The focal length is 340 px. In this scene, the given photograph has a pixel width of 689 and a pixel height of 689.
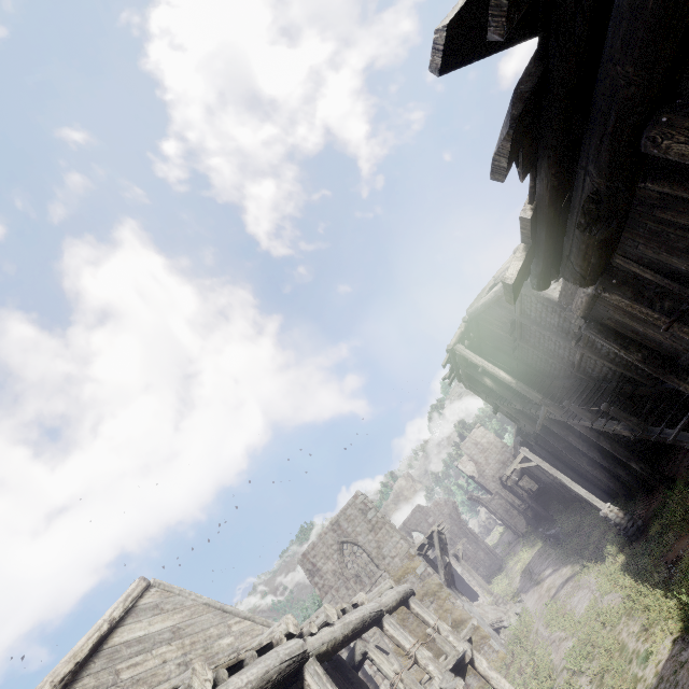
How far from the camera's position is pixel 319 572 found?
22078 millimetres

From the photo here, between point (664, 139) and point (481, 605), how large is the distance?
1108 inches

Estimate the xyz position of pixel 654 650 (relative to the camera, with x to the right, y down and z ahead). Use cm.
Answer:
(644, 638, 717)

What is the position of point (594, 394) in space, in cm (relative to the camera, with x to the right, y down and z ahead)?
(1201, 240, 1653)

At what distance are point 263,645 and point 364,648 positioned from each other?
755 centimetres

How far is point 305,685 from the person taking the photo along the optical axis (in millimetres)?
6465

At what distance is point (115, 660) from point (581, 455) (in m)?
20.9

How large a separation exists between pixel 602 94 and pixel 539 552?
32.5 m

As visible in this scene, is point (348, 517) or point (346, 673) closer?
point (346, 673)

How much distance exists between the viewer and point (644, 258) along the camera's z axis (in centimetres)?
651

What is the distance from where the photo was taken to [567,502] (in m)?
29.6

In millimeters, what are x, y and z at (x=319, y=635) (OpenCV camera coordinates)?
(-561, 6459, 7641)

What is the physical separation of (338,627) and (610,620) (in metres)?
8.06

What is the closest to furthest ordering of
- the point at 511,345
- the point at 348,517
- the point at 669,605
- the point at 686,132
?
the point at 686,132 → the point at 669,605 → the point at 511,345 → the point at 348,517

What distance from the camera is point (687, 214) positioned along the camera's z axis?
5344mm

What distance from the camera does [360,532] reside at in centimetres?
2248

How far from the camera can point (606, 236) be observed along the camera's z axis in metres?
3.93

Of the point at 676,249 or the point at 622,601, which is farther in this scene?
the point at 622,601

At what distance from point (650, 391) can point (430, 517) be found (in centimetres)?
3578

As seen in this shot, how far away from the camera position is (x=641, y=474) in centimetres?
1759

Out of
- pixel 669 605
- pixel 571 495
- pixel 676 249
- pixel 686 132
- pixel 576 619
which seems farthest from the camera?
pixel 571 495

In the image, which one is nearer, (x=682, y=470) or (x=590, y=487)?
(x=682, y=470)

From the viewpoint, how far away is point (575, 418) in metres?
14.9
